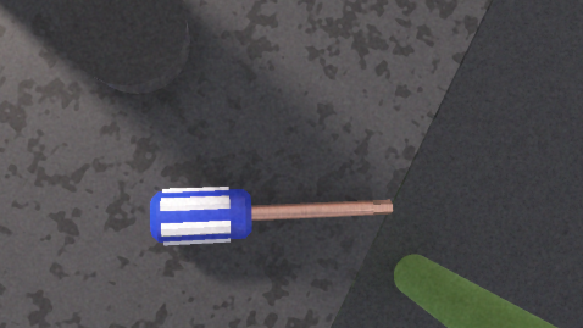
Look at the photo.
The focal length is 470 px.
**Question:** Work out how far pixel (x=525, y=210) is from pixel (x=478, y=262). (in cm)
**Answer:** ~15.8 cm.

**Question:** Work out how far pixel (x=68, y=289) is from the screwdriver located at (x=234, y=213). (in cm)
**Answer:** ~9.0 cm.

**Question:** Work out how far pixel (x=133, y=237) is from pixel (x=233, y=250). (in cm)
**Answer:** ~4.9 cm.

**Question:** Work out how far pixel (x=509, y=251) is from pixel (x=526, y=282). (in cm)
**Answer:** ~8.3 cm.

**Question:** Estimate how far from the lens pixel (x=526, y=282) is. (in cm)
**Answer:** ~106.5 cm.

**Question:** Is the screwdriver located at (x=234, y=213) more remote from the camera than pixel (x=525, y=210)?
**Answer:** No.

